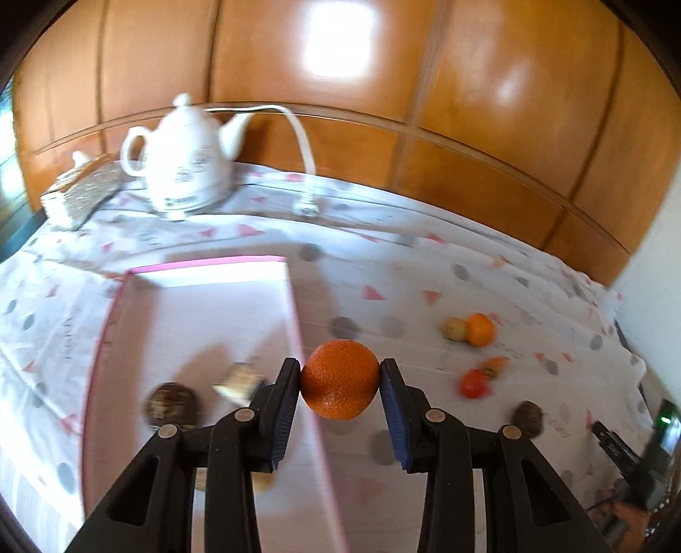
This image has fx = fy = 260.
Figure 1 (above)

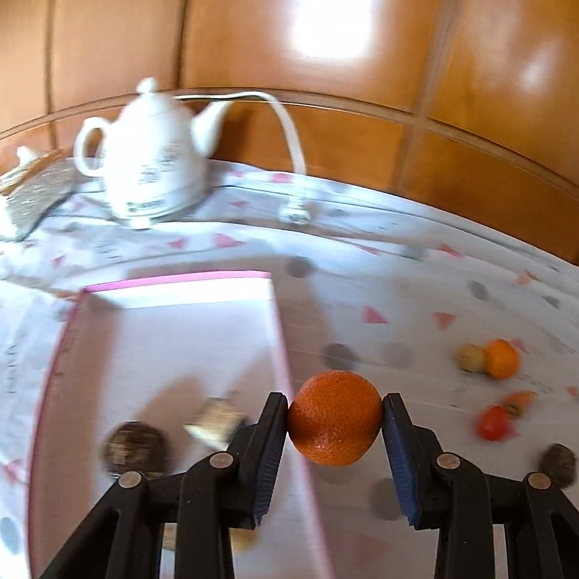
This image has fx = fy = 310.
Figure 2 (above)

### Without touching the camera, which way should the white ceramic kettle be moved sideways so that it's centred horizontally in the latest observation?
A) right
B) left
A) right

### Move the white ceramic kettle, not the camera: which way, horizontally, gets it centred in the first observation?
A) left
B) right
B) right

